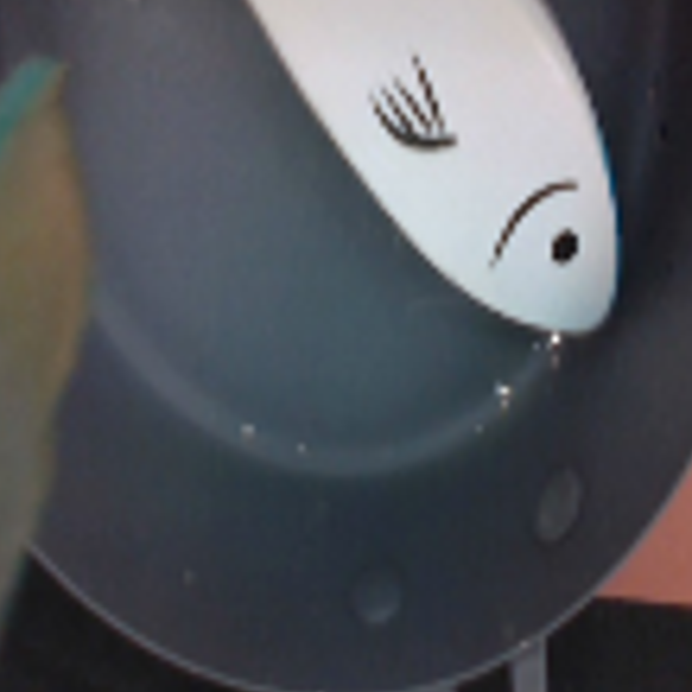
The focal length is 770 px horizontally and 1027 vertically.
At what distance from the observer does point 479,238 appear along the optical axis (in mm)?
130

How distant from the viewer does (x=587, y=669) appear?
0.224m

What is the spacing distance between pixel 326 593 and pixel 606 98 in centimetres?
8.5

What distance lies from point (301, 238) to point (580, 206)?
0.055 m

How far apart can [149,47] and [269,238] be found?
34 millimetres

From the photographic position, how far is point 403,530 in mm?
149

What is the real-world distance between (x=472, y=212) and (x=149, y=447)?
73mm

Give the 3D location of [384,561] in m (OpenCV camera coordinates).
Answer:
(0.007, 0.031, 0.146)

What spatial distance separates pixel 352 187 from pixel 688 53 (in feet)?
0.200

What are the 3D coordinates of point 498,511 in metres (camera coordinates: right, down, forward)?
(0.028, 0.023, 0.142)

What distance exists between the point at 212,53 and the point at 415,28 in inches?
1.81

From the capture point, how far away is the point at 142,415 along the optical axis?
0.513 feet

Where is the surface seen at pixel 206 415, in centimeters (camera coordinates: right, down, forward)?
(-2.9, 1.1, 16.2)

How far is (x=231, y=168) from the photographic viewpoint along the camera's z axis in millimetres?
152

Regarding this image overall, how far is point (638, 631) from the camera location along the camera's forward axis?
22.1cm

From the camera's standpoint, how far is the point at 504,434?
5.85 inches

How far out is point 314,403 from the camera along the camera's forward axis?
0.160 metres

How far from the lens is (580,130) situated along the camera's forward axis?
0.124 meters
